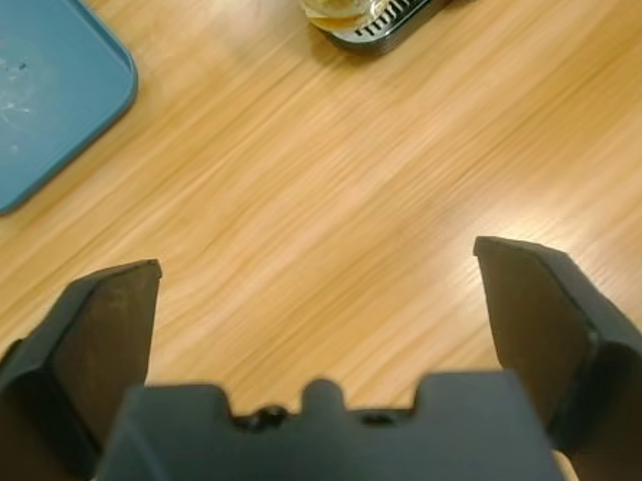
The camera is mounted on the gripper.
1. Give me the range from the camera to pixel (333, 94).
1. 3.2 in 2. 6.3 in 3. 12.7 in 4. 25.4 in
3
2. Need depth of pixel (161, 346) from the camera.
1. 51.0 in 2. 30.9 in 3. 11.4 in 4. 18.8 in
3
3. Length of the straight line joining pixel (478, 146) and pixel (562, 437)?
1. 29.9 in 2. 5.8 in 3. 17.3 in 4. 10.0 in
4
